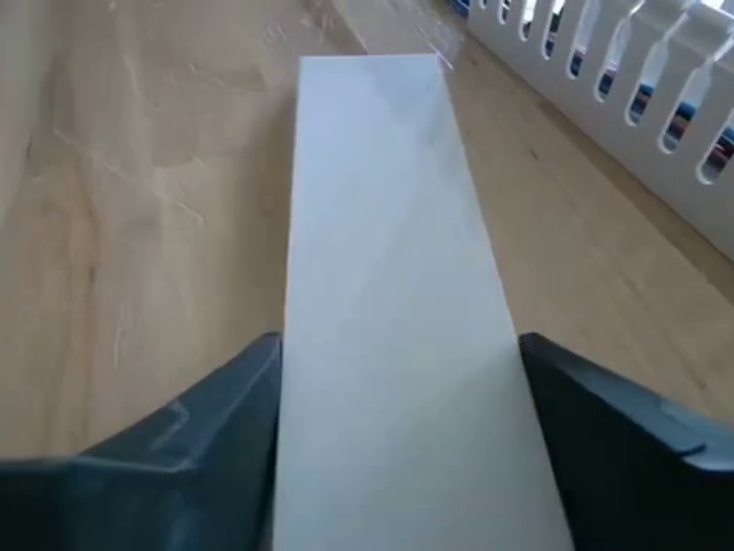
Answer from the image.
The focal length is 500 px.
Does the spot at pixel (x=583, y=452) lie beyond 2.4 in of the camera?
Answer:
yes
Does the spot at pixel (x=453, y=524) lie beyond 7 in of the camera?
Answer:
no
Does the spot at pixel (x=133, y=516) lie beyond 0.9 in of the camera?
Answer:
yes
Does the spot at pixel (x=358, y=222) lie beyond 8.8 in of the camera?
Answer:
no
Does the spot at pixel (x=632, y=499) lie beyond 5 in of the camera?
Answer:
no
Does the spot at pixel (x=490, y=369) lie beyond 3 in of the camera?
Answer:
yes
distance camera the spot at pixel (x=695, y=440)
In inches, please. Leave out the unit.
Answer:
2.5
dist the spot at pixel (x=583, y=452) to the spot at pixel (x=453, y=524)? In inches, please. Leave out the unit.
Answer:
0.9
